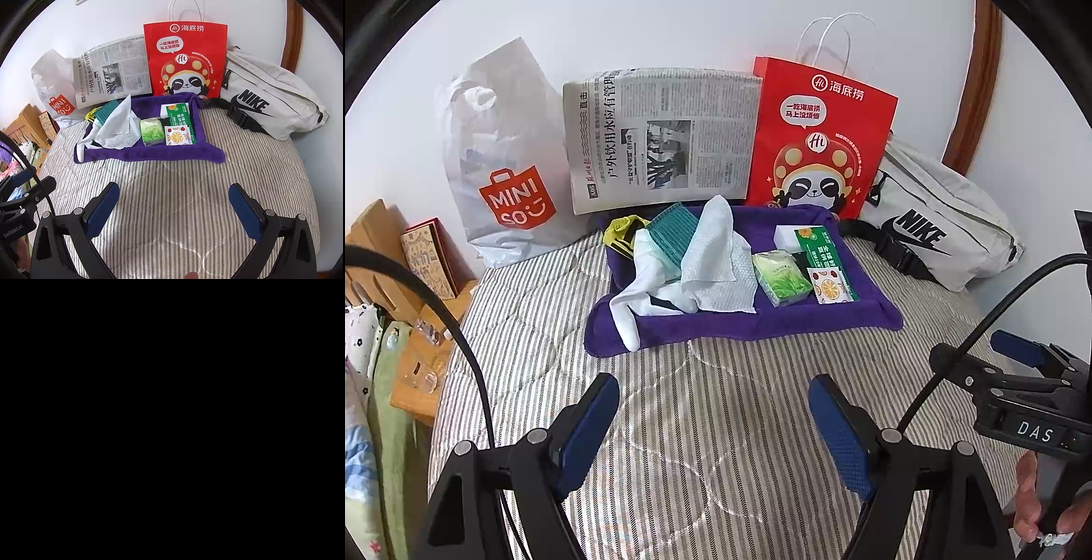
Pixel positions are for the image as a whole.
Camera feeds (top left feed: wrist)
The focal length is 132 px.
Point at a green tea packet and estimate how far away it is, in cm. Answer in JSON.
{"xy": [150, 130], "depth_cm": 32.1}
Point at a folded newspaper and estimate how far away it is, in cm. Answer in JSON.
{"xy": [111, 73], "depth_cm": 34.3}
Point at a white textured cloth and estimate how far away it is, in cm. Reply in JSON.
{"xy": [120, 126], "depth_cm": 32.4}
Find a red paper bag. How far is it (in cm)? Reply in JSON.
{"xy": [186, 57], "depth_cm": 31.7}
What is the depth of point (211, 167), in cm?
28.2
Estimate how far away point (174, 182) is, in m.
0.268
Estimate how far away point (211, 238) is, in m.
0.190
